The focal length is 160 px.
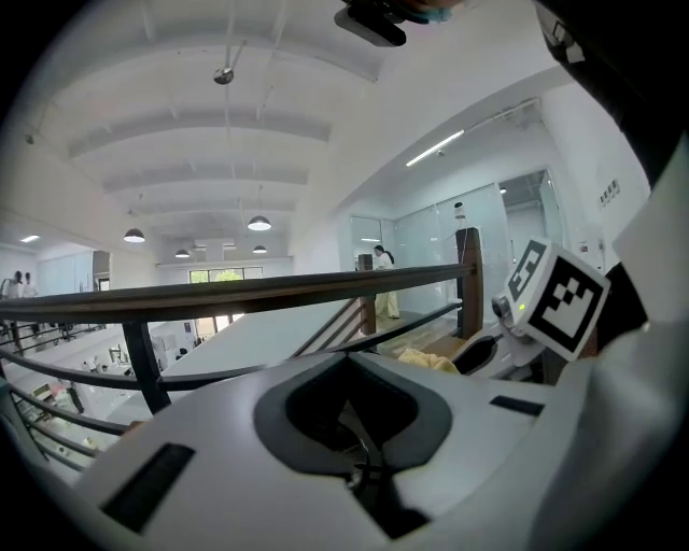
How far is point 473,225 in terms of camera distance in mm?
2348

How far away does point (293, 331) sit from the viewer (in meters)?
1.815

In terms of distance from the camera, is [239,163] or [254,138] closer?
[254,138]

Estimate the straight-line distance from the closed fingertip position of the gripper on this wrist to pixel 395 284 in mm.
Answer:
460

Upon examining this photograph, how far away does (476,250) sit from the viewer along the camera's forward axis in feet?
3.070

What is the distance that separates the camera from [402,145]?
1280mm

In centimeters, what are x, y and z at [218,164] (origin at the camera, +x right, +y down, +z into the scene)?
(-255.7, -221.6, 236.4)

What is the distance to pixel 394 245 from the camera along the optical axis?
3901mm

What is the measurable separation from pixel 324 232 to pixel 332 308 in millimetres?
1964

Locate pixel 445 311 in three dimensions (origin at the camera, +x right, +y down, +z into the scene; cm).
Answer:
(51.0, 19.0, 75.3)

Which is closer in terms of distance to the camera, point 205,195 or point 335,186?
point 335,186

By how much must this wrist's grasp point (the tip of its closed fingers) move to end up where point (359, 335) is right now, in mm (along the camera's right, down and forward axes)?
(171, 792, 2077)

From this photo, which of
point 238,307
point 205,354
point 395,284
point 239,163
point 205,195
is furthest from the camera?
point 205,195

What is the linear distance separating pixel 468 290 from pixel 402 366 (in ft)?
3.825

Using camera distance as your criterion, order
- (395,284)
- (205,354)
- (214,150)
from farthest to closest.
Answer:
(214,150)
(205,354)
(395,284)

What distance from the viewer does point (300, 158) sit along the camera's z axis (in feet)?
9.478

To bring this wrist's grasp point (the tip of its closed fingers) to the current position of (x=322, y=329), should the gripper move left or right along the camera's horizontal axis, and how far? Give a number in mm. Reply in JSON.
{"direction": "left", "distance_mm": 301}

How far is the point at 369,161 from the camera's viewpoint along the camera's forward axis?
170.7cm

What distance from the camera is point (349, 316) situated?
6.946 ft

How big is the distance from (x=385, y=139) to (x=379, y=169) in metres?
0.344

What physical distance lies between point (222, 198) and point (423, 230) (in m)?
4.870

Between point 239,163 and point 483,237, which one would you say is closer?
point 483,237

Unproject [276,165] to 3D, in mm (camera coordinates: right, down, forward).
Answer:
(-1484, -2330, 2909)

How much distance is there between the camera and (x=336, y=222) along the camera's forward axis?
3.125 m

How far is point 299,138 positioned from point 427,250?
3.287 meters

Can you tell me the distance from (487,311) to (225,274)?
7.125 meters

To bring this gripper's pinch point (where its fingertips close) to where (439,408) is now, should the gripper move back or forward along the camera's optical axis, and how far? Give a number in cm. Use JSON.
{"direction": "back", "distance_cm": 6.5}
